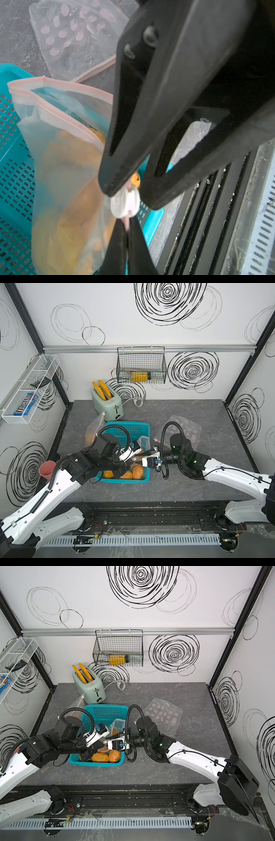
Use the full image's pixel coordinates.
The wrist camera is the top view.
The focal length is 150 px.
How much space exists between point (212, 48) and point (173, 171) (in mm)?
51

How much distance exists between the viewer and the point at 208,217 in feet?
1.024

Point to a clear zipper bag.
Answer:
(60,147)

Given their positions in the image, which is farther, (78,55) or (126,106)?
(78,55)

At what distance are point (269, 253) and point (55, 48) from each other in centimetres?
62.2

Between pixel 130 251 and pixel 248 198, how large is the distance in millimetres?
340

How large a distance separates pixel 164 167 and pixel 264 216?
0.336 m

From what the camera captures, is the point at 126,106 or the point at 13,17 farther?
the point at 13,17

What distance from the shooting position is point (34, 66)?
0.376 metres

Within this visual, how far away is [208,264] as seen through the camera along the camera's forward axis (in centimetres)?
28.6

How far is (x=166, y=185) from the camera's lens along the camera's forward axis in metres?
0.078

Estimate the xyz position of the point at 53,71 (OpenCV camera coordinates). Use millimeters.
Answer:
(-212, -154, 374)

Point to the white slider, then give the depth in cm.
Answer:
[125,202], 8.0 cm

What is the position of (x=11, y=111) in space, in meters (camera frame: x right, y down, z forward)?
(-0.254, -0.049, 0.291)

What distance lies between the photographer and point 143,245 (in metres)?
0.069

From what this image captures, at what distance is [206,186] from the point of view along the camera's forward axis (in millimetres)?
329

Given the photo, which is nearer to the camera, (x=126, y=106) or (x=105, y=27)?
(x=126, y=106)

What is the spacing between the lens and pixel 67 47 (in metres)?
0.394

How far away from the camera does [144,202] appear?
8.5 centimetres
